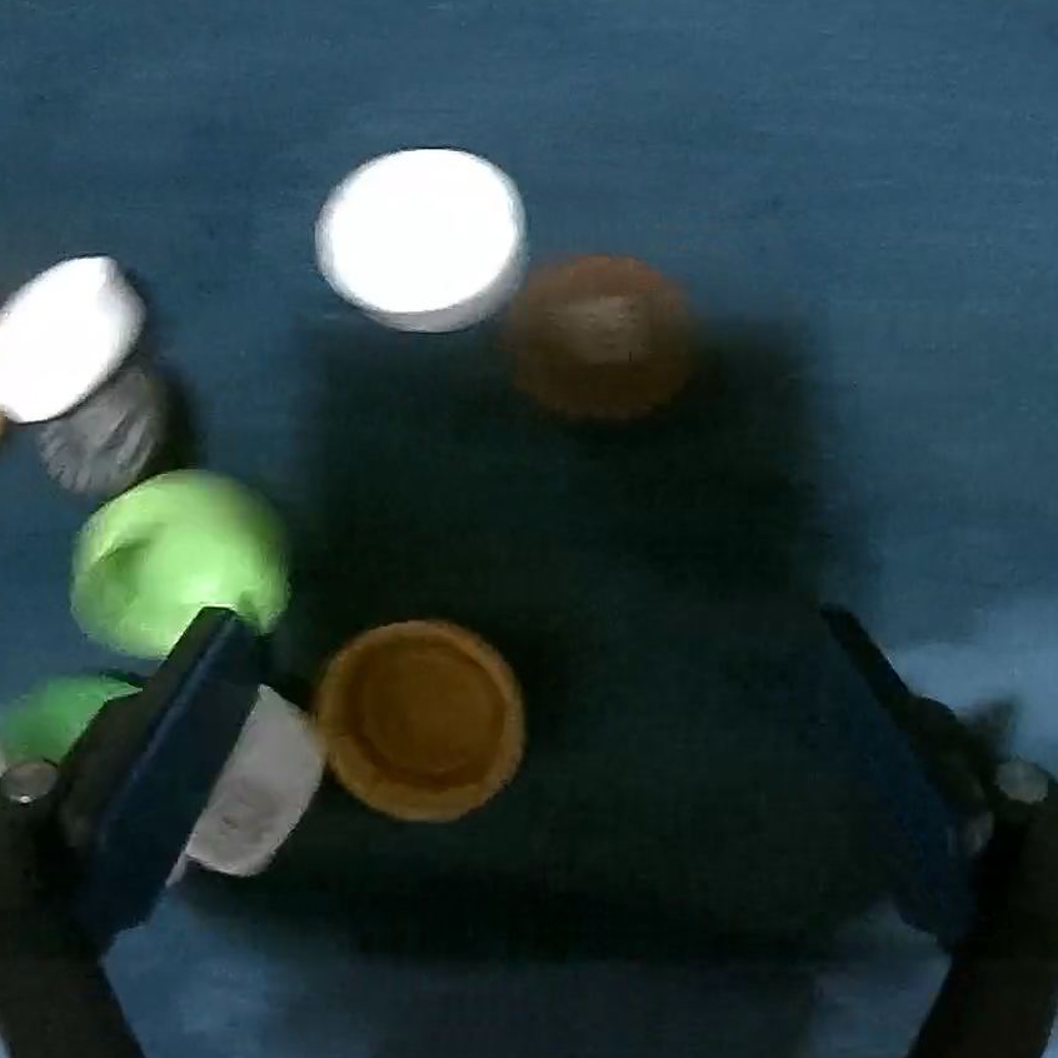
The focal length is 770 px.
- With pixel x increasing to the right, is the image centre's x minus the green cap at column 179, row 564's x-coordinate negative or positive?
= positive
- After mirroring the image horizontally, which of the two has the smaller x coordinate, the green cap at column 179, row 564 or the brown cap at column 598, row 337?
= the brown cap
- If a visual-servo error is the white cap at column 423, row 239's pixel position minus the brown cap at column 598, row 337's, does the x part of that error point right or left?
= left
